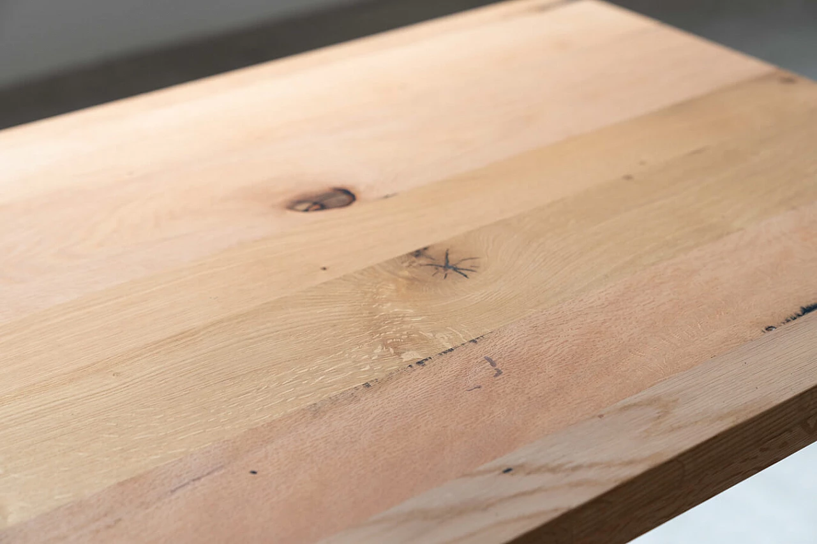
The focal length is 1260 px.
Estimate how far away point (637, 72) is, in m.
1.27
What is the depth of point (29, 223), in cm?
104.0
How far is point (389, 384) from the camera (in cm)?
85.9
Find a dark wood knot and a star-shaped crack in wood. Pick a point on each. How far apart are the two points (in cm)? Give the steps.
Dark wood knot: pixel (323, 200), depth ≈ 105.6 cm
Star-shaped crack in wood: pixel (451, 266), depth ≈ 96.4 cm
Offset across the image ≈ 11.8 cm
Depth offset = 105.6 − 96.4 = 9.2 cm
Straight-line distance = √(offset across the image² + depth offset²) = √(11.8² + 9.2²) = 15.0 cm
